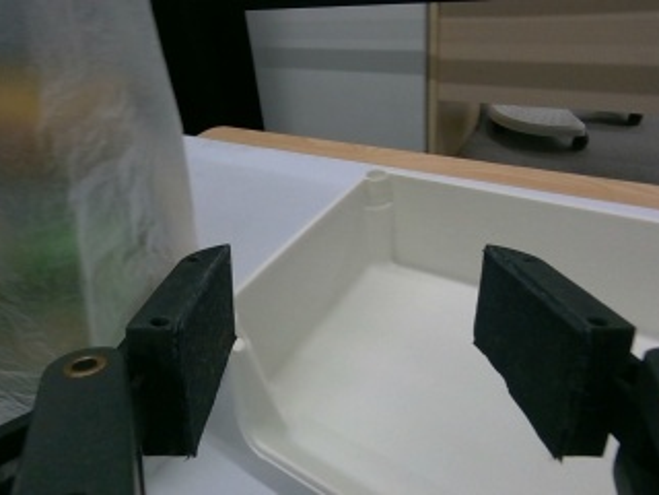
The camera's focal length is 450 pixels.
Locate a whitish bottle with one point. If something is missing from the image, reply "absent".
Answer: absent
Distance of the tray near <604, 238> relative to the spot at pixel <390, 102>? Tell me briefly. If something is missing from the image, reply "absent".
Answer: Close to 136.3 centimeters.
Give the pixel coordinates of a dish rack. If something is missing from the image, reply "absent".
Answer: absent
